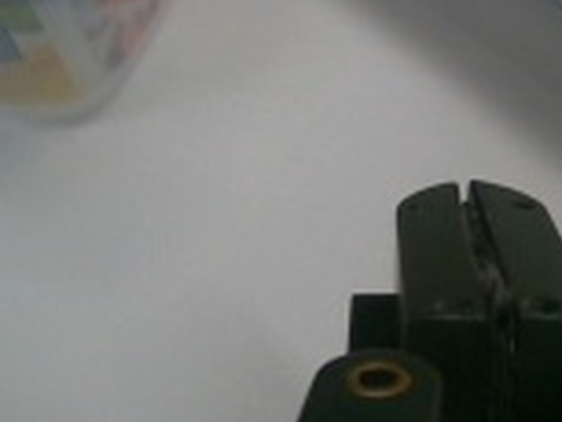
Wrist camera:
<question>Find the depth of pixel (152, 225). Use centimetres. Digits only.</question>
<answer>19.8</answer>
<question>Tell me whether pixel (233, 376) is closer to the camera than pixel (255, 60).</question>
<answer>yes</answer>
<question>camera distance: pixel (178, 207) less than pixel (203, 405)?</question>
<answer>no</answer>
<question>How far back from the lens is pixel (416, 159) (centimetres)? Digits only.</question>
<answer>19.6</answer>
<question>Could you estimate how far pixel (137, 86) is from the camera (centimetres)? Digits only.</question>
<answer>22.2</answer>
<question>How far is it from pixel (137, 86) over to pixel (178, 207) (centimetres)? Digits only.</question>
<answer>4.2</answer>
